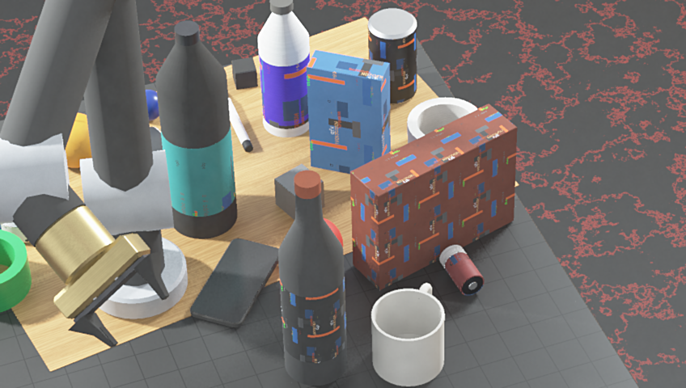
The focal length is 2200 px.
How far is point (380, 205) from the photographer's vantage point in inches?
105.17

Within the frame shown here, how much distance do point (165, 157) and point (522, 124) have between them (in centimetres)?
165.6

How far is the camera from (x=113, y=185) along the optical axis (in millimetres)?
2628

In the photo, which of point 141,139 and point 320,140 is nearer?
point 141,139

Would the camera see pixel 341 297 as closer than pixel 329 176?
Yes

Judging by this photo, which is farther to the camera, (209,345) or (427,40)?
(427,40)

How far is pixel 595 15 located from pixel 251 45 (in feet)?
2.29

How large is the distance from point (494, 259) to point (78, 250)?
2.078 feet

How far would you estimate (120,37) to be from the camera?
2.51 m

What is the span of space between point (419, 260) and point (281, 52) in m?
0.34

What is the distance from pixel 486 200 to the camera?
279.5cm

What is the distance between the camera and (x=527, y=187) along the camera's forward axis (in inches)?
160.70

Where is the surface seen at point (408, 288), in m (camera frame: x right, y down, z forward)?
(0.079, 0.115, 2.657)

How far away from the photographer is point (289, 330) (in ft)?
8.55

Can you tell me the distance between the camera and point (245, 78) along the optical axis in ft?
10.02

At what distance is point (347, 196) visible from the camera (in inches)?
114.06

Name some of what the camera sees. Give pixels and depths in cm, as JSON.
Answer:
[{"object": "marker", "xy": [239, 128], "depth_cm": 298.5}, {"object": "box", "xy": [433, 196], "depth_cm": 272.3}]

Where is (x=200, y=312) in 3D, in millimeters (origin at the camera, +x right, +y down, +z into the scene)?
(-177, 147, 2735)
